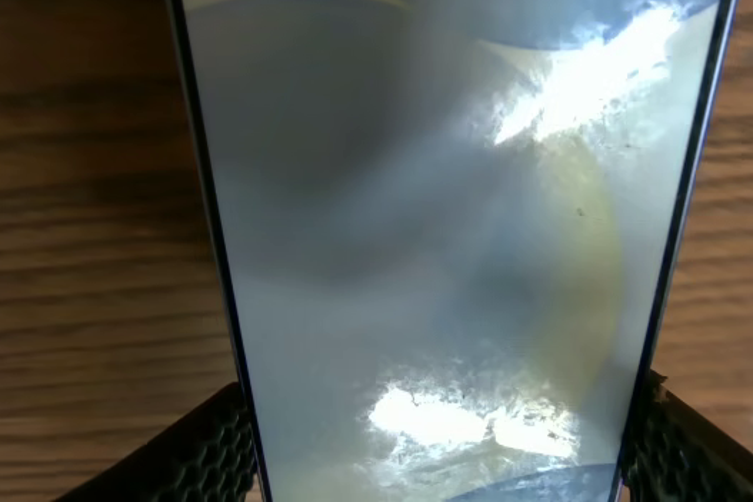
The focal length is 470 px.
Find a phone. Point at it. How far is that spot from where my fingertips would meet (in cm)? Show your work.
Where the fingertips would meet: at (418, 409), depth ≈ 9.5 cm
Phone: at (447, 130), depth ≈ 6.7 cm
Ahead = object depth - fingertip depth = 6.7 - 9.5 = -2.8 cm
Right of the fingertips ≈ 0.5 cm
Down from the fingertips ≈ -5.0 cm
Total distance = √(ahead² + right² + down²) = √((-2.8)² + 0.5² + (-5.0)²) = 5.8 cm
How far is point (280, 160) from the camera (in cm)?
6.9
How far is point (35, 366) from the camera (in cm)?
11.0
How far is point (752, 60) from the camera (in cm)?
10.1
